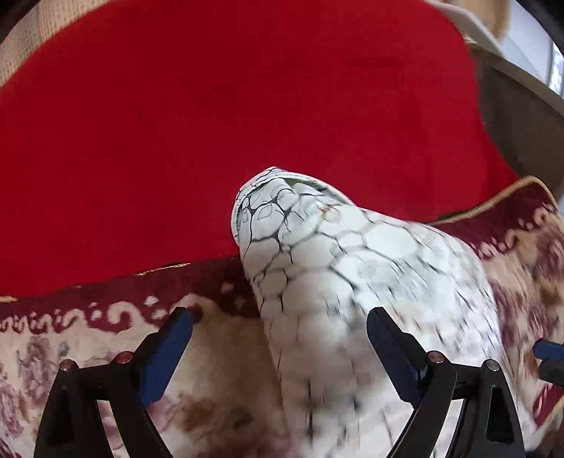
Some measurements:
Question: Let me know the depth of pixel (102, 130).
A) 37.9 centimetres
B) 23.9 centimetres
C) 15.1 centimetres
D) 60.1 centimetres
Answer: B) 23.9 centimetres

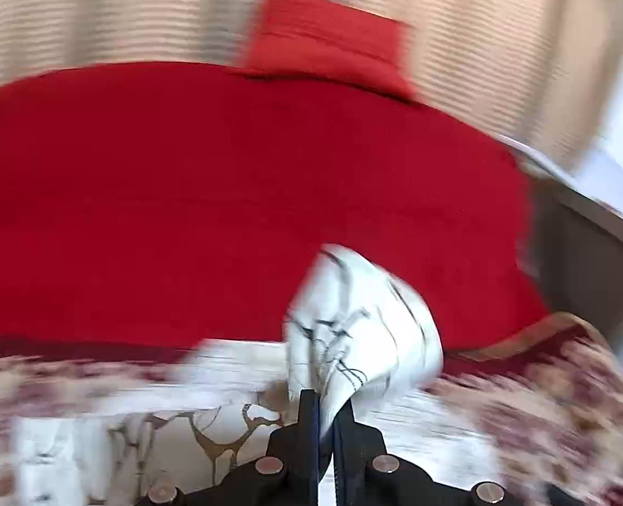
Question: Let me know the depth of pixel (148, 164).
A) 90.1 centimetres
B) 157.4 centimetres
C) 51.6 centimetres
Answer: C) 51.6 centimetres

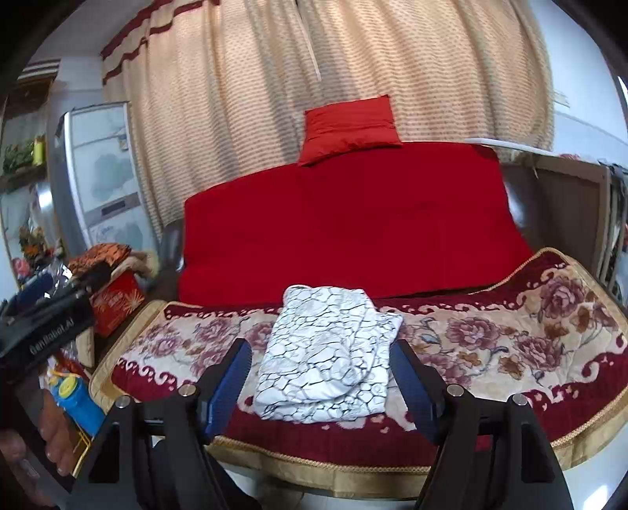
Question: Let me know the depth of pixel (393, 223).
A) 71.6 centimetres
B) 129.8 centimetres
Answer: A) 71.6 centimetres

